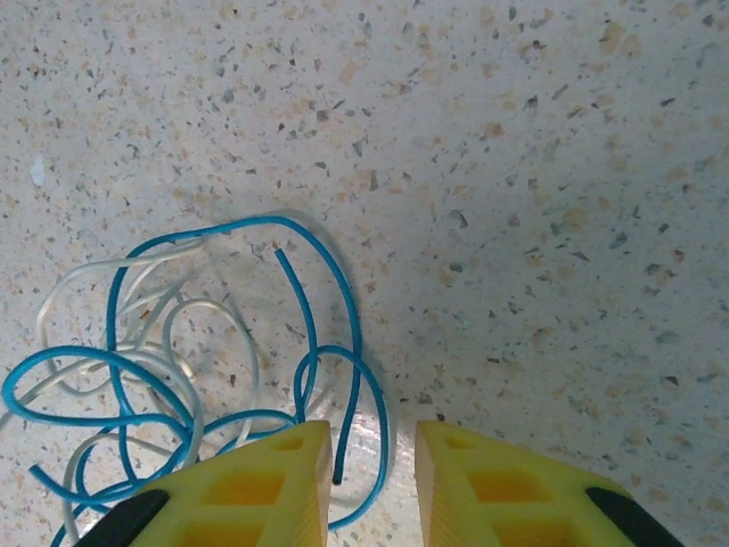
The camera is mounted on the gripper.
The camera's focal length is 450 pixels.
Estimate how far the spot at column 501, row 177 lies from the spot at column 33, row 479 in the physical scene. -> 198 mm
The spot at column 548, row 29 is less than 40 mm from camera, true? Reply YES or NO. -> NO
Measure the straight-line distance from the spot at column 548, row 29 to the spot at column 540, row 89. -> 11 mm
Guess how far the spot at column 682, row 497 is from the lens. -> 85 mm
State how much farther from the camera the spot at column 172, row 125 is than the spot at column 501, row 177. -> 33 mm
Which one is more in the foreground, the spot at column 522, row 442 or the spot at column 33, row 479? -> the spot at column 522, row 442
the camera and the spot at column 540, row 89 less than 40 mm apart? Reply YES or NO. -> NO
